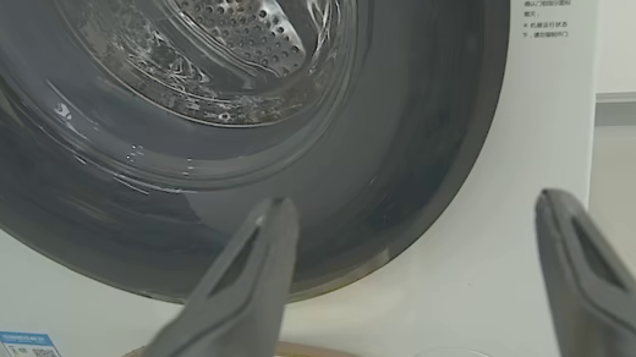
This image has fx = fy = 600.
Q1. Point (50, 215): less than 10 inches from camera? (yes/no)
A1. No.

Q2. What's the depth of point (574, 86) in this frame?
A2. That's 14.3 inches.

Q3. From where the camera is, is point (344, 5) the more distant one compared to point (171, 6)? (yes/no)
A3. No.

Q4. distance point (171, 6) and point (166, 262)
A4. They're about 7.7 inches apart.

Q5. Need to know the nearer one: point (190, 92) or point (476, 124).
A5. Point (476, 124).

